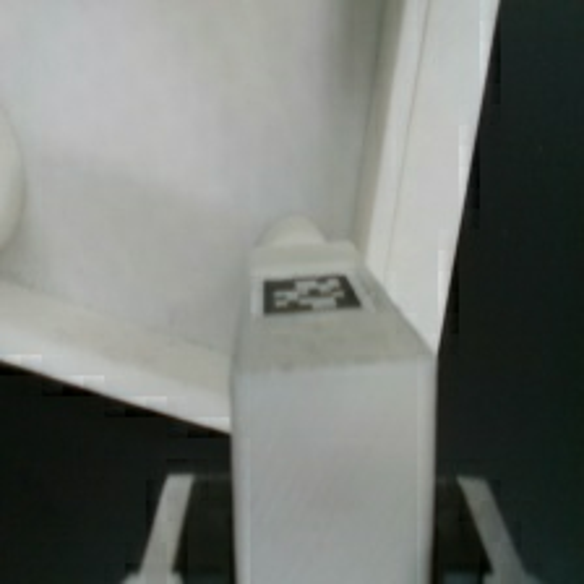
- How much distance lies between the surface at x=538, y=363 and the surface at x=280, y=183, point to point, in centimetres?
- 11 centimetres
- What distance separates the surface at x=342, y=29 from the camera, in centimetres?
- 15 centimetres
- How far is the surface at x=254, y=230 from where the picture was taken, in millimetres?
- 153 millimetres
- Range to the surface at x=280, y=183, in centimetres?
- 15 centimetres
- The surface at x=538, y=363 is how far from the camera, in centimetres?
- 17 centimetres
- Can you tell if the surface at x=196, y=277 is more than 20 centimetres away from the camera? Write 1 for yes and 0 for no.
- 0
